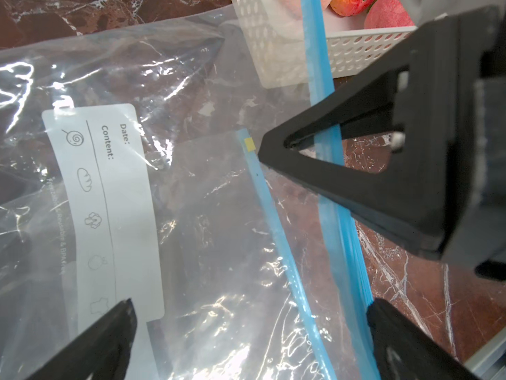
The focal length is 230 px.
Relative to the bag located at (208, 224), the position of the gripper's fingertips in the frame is lower.
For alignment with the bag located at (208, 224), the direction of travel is left.
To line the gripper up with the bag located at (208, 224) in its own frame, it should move 4.1 cm left and 5.0 cm down.
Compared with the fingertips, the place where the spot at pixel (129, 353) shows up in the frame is lower.
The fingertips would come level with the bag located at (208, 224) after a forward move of 12.0 cm.
